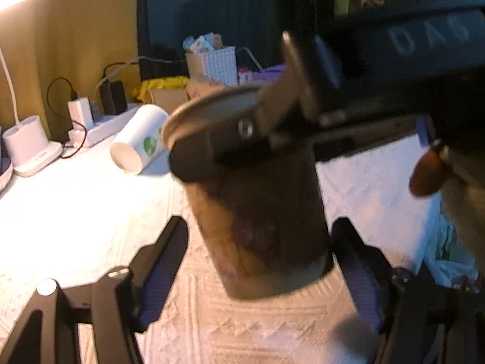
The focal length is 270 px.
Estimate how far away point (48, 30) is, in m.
0.356
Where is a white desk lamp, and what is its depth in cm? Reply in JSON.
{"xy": [29, 149], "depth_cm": 35.3}
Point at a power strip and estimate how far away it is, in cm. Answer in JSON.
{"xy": [108, 126], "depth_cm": 46.2}
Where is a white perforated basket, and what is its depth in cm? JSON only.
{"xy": [219, 65], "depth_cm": 60.6}
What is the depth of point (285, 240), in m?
0.099
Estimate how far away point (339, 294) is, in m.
0.159
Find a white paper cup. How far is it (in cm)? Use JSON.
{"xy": [137, 145], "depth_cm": 30.6}
